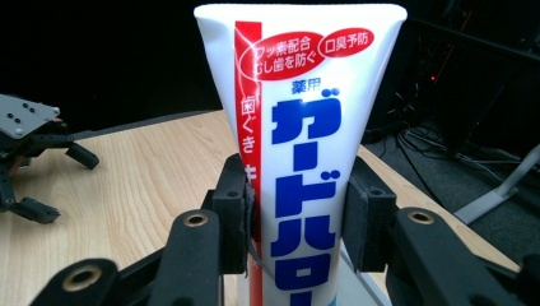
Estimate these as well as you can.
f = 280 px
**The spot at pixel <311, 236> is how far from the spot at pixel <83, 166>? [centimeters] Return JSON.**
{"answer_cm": 42.7}

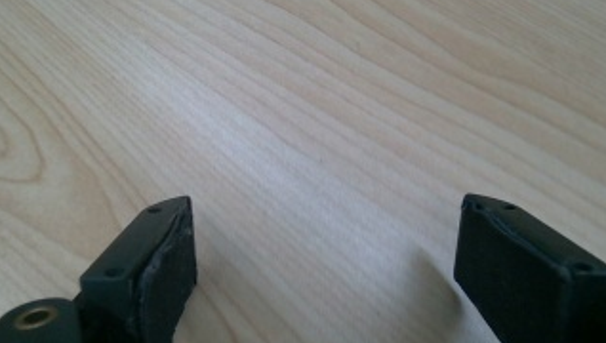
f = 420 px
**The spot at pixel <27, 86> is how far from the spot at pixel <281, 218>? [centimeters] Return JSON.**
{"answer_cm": 9.2}

